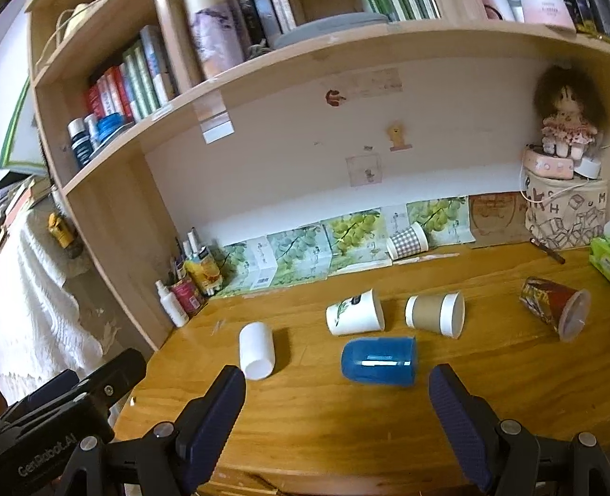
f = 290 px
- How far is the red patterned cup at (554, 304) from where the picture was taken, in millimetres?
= 301
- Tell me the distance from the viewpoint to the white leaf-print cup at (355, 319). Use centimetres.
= 44.9
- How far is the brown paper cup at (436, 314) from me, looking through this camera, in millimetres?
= 390
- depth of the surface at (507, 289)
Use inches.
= 17.4
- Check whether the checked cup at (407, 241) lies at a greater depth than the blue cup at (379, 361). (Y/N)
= Y
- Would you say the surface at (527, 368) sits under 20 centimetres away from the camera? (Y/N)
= N
